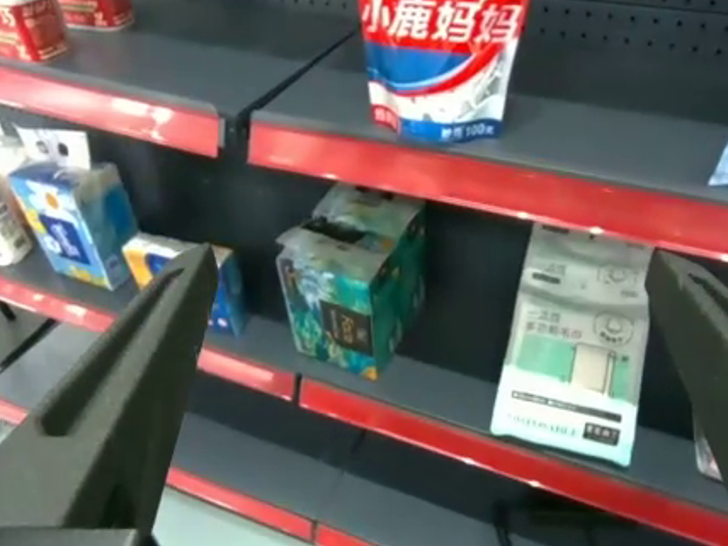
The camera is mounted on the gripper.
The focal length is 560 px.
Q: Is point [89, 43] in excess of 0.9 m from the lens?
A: no
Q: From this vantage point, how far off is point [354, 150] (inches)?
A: 19.6 in
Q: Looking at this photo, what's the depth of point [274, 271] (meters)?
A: 0.914 m
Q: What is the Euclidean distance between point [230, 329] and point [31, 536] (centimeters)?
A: 75.4 cm
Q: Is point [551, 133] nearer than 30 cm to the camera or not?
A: no
